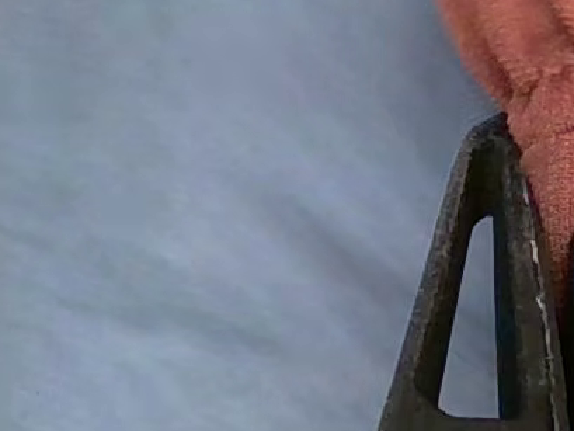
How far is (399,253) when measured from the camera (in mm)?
153

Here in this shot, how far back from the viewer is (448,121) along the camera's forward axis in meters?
0.150

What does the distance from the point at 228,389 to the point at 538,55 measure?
78 mm

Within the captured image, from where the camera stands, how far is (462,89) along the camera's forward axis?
15.0cm

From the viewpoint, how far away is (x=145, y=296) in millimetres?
162

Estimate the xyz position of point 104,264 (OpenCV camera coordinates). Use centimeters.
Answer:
(-3.0, 0.8, 16.4)

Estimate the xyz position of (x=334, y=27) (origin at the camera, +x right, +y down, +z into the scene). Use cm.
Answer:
(0.8, -3.2, 15.3)

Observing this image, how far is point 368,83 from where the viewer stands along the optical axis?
152 millimetres

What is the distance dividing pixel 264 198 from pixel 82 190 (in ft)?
0.107

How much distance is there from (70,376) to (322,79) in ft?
0.217

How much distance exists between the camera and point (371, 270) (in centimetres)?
15.4

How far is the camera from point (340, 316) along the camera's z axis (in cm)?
15.5

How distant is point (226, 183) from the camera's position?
0.519 ft

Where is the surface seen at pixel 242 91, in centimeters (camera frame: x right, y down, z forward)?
(-0.7, -2.1, 15.7)

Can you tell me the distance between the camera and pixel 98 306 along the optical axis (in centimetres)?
16.4

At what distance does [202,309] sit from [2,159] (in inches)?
1.82
